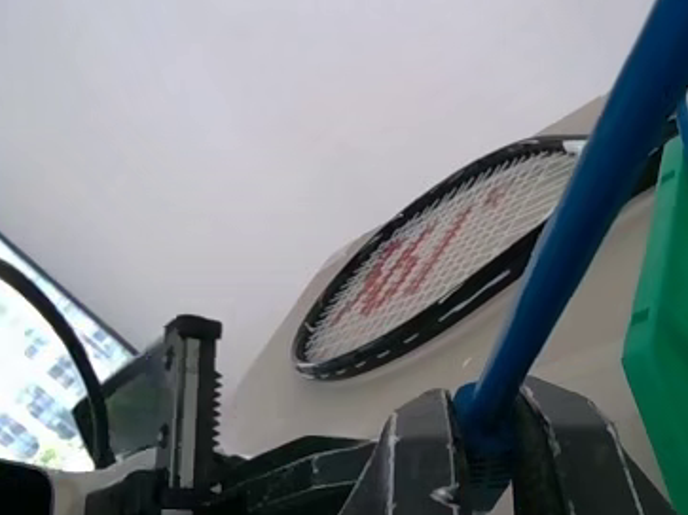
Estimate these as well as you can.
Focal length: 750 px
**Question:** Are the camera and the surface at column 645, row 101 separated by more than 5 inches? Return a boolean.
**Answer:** False

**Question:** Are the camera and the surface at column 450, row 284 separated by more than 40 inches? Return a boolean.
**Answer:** False

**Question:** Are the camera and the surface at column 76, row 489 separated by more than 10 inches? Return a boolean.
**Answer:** False

